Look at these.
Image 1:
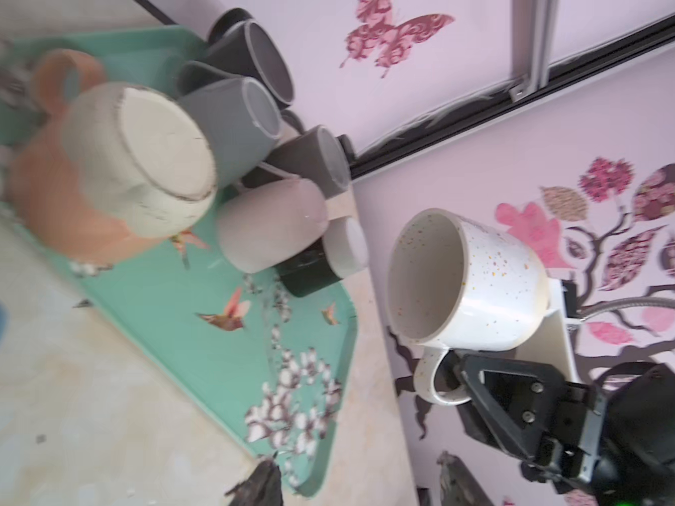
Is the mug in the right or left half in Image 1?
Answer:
right
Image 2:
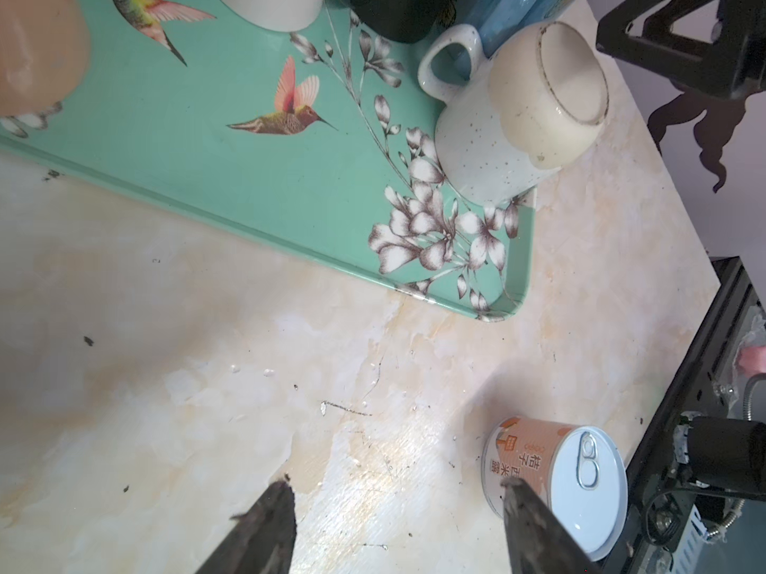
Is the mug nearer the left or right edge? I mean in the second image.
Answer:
right
